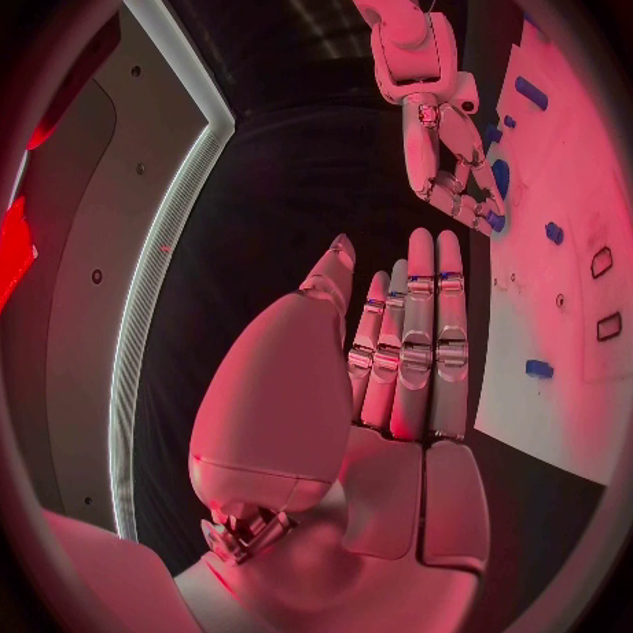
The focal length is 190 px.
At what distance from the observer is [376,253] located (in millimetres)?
567

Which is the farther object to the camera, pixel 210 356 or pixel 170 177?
pixel 170 177

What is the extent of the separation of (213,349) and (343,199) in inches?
27.97

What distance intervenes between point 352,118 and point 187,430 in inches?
57.30

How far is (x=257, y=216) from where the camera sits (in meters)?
0.788

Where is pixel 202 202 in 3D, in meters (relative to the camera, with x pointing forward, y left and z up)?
(1.034, 0.768, 0.609)

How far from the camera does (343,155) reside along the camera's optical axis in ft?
2.294

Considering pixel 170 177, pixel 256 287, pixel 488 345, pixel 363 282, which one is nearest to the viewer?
pixel 488 345

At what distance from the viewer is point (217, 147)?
110.4 centimetres

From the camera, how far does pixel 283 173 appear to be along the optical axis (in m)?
0.798

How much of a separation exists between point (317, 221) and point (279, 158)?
463 mm

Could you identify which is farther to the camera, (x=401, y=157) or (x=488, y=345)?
(x=401, y=157)

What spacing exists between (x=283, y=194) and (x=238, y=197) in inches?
12.28

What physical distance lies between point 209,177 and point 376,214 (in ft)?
4.047

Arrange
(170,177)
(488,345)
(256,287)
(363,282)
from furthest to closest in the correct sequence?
1. (170,177)
2. (256,287)
3. (363,282)
4. (488,345)

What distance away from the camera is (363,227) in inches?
23.67

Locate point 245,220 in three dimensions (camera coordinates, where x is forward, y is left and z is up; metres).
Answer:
(0.813, 0.342, 0.366)

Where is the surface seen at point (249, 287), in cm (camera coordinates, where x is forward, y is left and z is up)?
(71.1, 26.6, 9.1)

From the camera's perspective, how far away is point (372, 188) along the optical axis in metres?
0.620

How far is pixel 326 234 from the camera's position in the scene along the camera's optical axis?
64.5 centimetres

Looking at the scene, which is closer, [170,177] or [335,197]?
[335,197]

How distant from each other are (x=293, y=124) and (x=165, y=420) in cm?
152.3

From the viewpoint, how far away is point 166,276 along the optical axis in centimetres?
100.9
